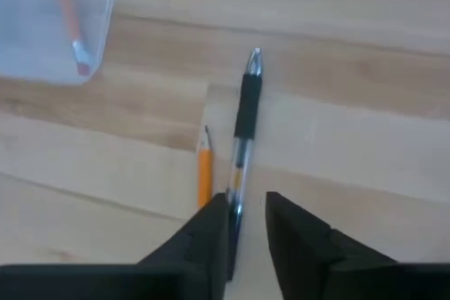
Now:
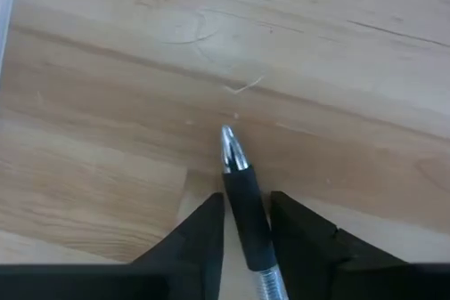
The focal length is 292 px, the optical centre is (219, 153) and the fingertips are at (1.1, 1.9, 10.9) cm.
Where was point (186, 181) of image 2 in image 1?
[212, 92]
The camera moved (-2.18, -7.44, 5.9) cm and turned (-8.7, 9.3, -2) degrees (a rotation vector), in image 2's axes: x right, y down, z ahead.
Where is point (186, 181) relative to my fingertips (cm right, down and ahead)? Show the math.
In image 1: (212, 92)
Lens distortion: small
Corrected for the turn = (212, 92) rotated by (8.7, -9.3, 2) degrees = (166, 41)
Parallax in y = 41 - 181 = -140 px
Pixels from centre = 41 - 153 = -112 px
Depth = (focal length * move down - pixels from centre * move ahead) / parallax = (292 * (-7.44) - (-112) * 5.9) / (-140) = (-2172.48 - (-660.8)) / (-140) = -1511.68 / (-140) = 10.8 cm
Right of the camera = (x - centre x) * depth / focal length = (186 - 219) * 10.8 / 292 = -1.2 cm
Down from the camera = (y - centre y) * depth / focal length = (181 - 153) * 10.8 / 292 = 1.0 cm
From the fingertips = (right, down, depth) - fingertips = (-1.2, 1.0, 10.8) - (1.1, 1.9, 10.9) = (-2.3, -0.9, -0.1) cm
Is that point where the fingertips would close? maybe
